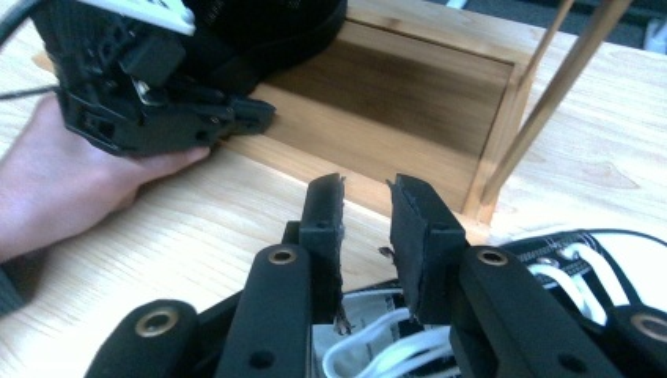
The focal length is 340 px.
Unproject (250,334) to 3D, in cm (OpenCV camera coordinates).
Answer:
(-1.2, 2.2, 5.1)

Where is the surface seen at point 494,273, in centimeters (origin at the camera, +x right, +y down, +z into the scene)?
(3.1, 1.6, 6.6)

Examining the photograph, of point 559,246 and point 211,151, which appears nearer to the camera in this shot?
point 559,246

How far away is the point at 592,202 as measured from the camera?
10.06 inches

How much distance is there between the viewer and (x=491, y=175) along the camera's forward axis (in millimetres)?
240

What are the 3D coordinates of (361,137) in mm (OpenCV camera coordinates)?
(24, -43, 290)

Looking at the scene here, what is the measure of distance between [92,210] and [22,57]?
289mm

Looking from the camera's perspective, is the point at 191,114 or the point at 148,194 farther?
the point at 148,194

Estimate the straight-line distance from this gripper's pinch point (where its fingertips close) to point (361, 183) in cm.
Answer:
14.7

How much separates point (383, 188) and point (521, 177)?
113mm

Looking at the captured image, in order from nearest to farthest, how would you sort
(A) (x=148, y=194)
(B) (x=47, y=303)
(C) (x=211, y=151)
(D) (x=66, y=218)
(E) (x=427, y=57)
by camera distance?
1. (D) (x=66, y=218)
2. (B) (x=47, y=303)
3. (A) (x=148, y=194)
4. (C) (x=211, y=151)
5. (E) (x=427, y=57)

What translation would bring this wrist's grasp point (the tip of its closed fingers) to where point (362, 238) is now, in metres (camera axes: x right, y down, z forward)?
(0.012, 0.029, 0.131)

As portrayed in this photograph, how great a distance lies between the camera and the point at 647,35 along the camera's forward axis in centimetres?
135.0

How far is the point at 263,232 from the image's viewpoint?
0.25 metres

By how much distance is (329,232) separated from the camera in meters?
0.08

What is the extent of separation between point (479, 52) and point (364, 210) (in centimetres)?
21.5

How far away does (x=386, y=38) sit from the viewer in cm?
36.3

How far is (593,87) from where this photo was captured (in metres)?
0.32

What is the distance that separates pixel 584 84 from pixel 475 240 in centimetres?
21.9

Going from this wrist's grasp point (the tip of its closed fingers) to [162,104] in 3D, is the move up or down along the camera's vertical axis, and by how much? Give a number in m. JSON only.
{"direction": "up", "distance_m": 0.056}

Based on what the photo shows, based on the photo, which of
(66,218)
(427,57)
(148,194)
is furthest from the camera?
(427,57)

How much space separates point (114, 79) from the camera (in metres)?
0.19

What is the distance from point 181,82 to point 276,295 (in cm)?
20.8

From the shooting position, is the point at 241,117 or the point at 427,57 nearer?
the point at 241,117

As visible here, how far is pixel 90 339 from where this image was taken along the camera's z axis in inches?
8.29

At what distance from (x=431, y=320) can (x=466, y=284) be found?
0.69 inches

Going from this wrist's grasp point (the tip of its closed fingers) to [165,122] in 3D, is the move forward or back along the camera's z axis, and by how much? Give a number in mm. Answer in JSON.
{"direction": "forward", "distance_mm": 90}
